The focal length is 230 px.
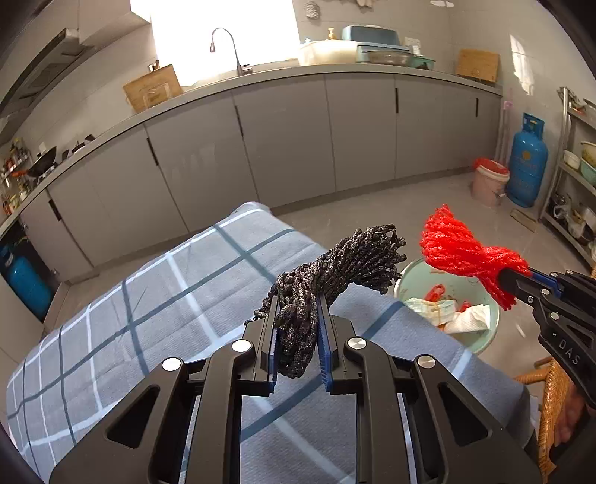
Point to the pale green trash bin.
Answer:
(492,324)

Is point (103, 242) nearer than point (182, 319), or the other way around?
point (182, 319)

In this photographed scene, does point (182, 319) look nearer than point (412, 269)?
Yes

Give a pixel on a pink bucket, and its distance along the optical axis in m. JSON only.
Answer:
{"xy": [488, 180], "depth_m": 0.977}

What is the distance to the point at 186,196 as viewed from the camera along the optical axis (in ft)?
3.44

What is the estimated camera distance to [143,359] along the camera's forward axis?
0.22 m

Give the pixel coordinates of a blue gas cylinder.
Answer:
(527,160)

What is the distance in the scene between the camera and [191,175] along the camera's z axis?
0.99 m

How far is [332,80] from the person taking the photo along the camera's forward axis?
2.827ft

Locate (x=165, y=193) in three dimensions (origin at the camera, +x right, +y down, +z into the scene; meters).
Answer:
(-0.650, -0.257, 1.004)

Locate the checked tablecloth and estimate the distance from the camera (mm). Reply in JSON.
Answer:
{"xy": [149, 317], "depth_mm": 270}

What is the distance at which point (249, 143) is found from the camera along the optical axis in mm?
977

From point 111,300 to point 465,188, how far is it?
6.139 feet

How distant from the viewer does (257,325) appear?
9.1 centimetres

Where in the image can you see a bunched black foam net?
(350,260)

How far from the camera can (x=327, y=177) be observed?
1.20 metres

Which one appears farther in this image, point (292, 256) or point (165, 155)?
point (165, 155)

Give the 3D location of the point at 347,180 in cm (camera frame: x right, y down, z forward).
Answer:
(29.2, -36.1, 122.8)

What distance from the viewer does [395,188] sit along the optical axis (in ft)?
4.40

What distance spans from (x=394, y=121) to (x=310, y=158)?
0.53 meters

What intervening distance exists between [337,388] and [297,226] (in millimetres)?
1144

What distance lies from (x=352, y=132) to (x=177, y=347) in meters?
1.16
